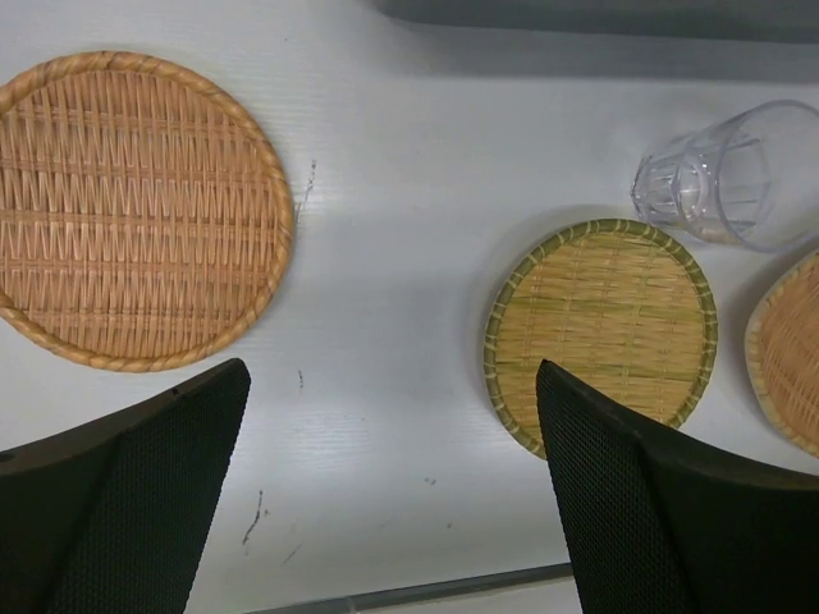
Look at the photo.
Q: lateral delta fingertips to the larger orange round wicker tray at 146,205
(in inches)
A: left 5.9
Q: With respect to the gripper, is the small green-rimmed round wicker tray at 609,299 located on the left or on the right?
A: right
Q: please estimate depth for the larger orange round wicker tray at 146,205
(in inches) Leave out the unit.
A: 11.5
